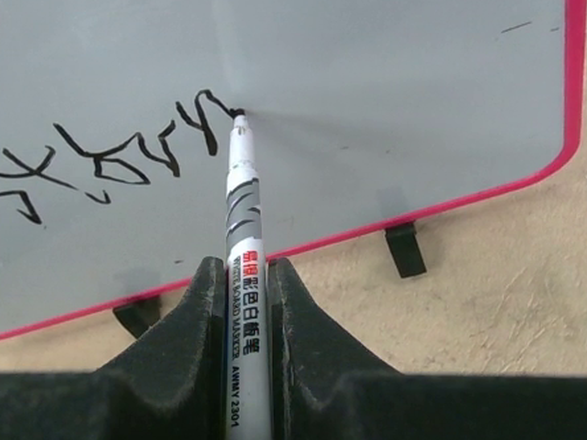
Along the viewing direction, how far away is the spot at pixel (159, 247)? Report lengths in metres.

0.270

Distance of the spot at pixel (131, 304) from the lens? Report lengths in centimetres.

31.3

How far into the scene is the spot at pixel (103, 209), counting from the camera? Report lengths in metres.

0.237

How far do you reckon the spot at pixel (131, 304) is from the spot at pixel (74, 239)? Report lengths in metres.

0.069

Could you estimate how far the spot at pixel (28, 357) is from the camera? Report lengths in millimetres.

358

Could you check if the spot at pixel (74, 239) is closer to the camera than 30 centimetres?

Yes.

